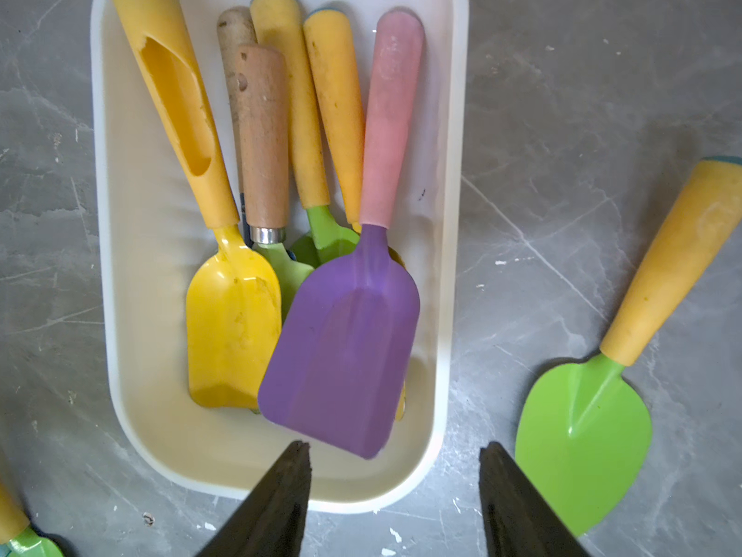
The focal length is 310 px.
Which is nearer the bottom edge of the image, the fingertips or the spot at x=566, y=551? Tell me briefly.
The spot at x=566, y=551 is closer to the bottom edge than the fingertips.

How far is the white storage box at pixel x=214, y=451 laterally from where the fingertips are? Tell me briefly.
0.095 m left, approximately.

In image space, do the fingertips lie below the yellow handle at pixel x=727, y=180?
Yes.

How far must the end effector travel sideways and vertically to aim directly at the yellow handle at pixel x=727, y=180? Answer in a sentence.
Move 0.150 m right and 0.063 m up to align with the yellow handle at pixel x=727, y=180.

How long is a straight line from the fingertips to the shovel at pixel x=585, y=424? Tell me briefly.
Roughly 0.156 m.

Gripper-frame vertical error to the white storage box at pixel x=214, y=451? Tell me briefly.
It's 0.064 m down.

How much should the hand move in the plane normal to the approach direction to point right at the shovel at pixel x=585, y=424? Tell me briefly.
It's 0.119 m right and 0.071 m down.

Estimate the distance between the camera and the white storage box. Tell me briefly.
Depth: 0.168 m.

